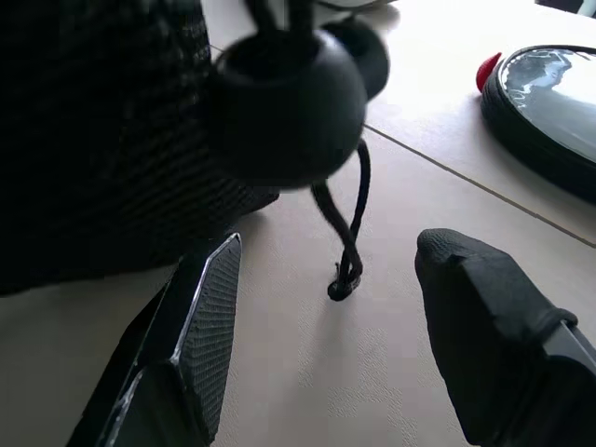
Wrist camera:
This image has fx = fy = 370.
The spot at [402, 220] or the spot at [222, 248]: which one is farther away from the camera?
The spot at [402, 220].

How far from the spot at [584, 120] is the spot at [324, 429]?
~20.7 cm.

Compute the depth of the spot at [584, 120] in camera coordinates.
~19.3 cm.

